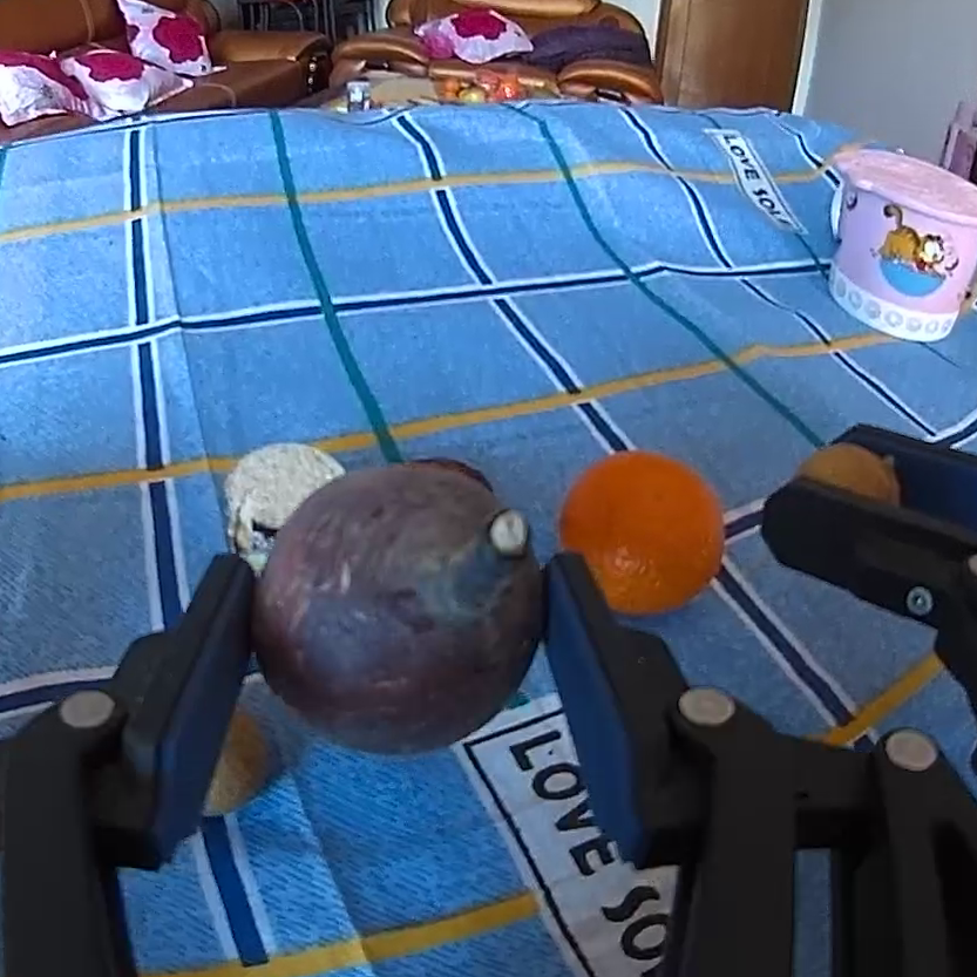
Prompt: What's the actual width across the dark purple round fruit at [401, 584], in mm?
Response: 43 mm.

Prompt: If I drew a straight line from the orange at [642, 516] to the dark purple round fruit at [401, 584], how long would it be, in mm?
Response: 102 mm.

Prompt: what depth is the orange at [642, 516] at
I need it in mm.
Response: 177 mm.

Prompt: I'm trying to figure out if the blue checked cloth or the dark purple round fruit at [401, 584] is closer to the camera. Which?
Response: The dark purple round fruit.

